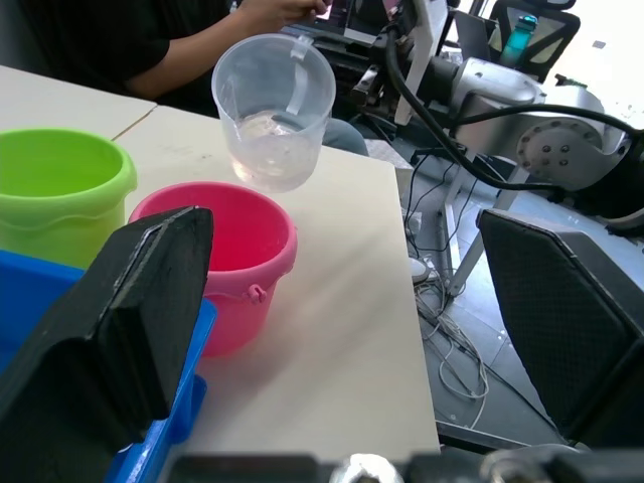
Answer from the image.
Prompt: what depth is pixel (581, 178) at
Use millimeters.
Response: 296 mm

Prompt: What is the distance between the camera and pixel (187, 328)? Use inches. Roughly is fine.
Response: 3 in

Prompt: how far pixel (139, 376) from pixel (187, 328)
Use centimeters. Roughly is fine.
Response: 2 cm

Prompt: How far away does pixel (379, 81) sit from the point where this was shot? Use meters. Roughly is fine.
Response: 0.30 m

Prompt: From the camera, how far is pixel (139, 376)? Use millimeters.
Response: 64 mm

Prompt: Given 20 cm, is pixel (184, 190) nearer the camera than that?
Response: no

